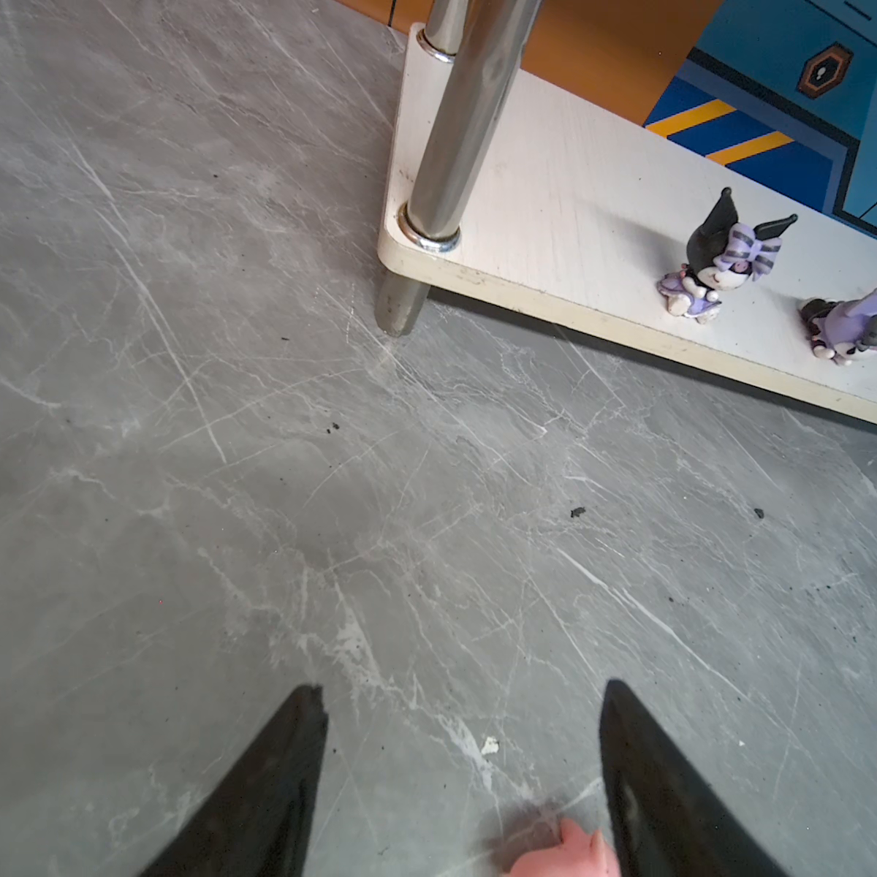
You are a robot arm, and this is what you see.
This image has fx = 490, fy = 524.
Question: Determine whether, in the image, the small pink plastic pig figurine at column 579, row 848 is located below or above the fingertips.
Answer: below

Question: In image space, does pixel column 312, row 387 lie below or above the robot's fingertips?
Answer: above

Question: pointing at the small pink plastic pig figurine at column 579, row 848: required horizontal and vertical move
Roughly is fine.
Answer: right by 4 centimetres and down by 12 centimetres

